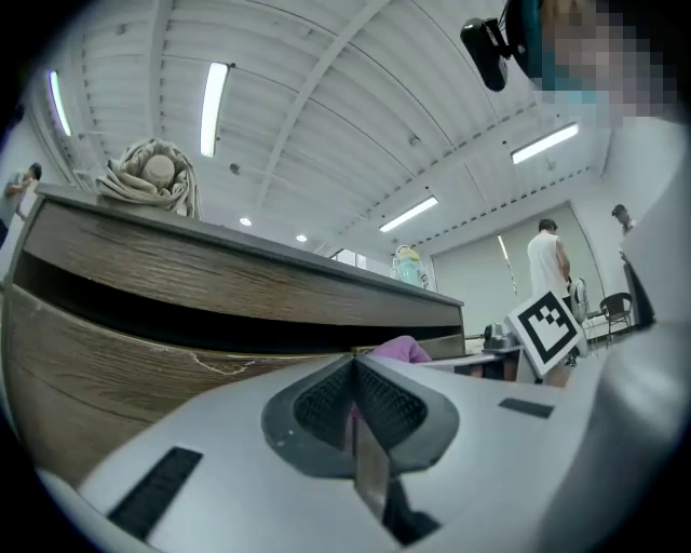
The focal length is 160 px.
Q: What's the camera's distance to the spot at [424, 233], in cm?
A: 364.4 centimeters
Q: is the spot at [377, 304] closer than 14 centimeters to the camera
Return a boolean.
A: False
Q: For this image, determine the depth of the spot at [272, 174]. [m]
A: 1.983 meters
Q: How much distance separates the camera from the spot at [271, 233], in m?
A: 3.434 meters
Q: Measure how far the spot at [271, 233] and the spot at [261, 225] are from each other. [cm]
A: 38.6 centimeters
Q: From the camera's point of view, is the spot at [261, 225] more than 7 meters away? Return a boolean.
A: False
